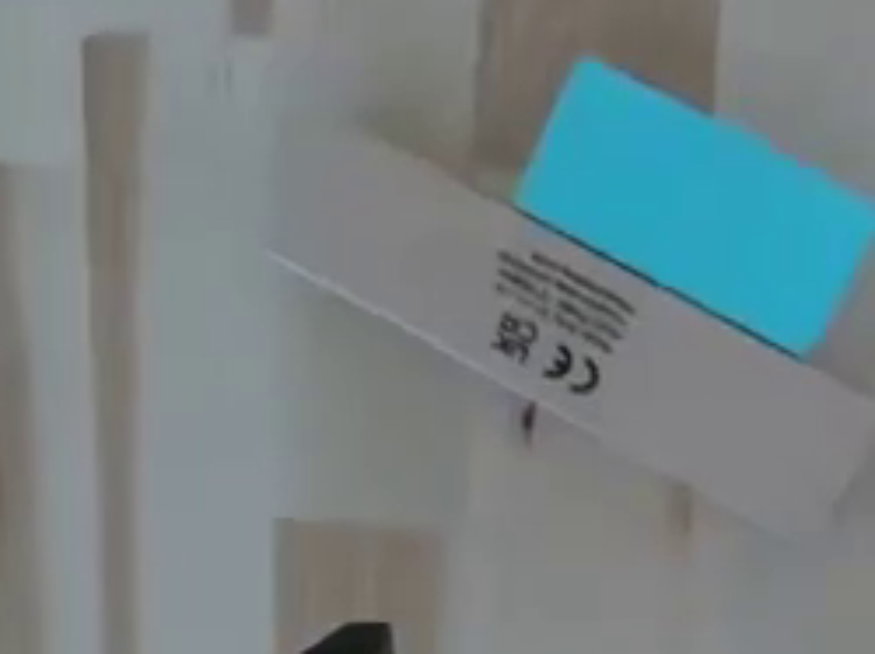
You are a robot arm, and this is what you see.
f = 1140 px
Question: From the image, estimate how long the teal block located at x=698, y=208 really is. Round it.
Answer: 6 cm

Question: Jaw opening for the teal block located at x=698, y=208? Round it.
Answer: 3 cm

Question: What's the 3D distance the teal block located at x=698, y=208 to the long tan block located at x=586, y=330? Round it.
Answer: 3 cm

